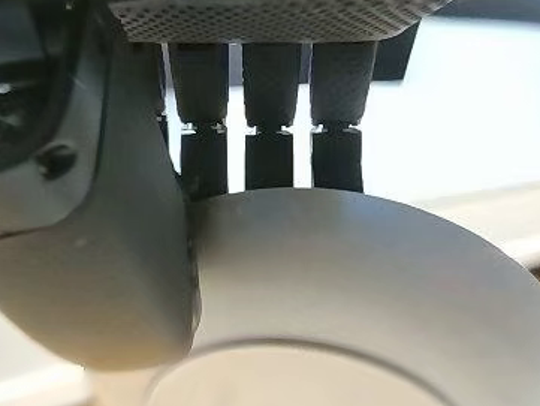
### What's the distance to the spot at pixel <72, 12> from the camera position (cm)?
5.8cm

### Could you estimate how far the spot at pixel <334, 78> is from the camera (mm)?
132mm

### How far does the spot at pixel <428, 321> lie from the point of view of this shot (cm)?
12.9cm

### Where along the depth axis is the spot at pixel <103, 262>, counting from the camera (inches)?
2.8in

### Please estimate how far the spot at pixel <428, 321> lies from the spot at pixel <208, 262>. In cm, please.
6.4cm

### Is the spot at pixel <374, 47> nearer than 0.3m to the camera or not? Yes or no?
yes

